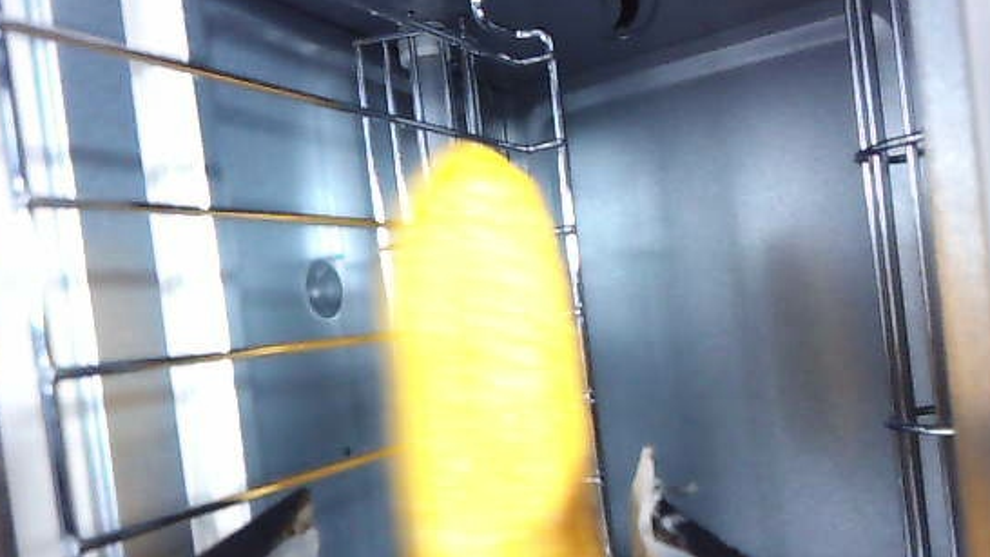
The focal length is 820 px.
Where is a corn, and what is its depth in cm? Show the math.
Location: (495, 465)
Opposite edges: (396, 468), (591, 465)
Size in pixels = √((591 − 396)² + (468 − 465)²) = 195 px
Real size ≈ 4.2 cm
Depth = focal length × real size / size in pixels = 820 × 4.2 / 195 = 17.7 cm
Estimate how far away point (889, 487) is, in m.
0.30
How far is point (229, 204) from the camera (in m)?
0.23
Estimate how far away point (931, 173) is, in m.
0.13
